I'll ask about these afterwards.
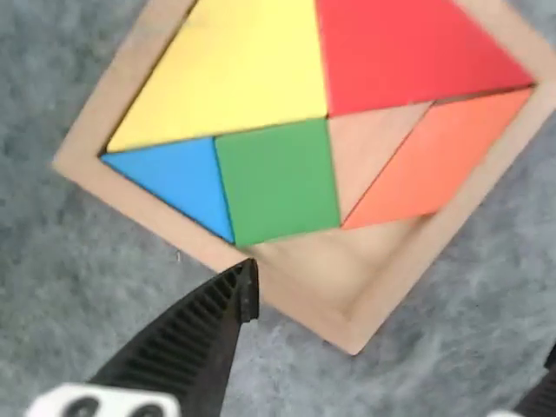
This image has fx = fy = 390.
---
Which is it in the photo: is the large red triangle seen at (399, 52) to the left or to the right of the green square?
right
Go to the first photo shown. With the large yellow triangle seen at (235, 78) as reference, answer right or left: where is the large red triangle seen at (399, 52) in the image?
right
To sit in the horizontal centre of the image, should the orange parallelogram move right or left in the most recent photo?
left
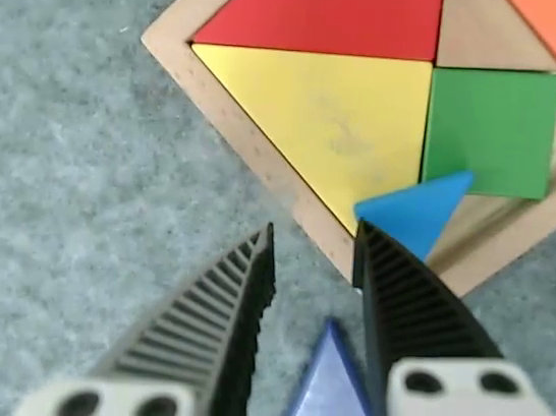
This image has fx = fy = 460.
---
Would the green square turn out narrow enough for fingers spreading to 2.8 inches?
yes
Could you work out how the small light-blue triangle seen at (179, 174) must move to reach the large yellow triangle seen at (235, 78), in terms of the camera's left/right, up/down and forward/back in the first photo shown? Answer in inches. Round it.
1 inch to the right, 1 inch up, 0 inches back
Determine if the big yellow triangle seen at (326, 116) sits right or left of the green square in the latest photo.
left
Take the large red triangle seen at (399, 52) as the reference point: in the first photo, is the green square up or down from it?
down
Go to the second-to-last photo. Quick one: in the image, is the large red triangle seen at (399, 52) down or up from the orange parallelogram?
up
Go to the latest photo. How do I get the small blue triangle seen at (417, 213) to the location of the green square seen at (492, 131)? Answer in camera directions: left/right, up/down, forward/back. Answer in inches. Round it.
1 inch to the right, 1 inch up, 0 inches back
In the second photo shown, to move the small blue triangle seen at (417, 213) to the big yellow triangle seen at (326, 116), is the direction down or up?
up
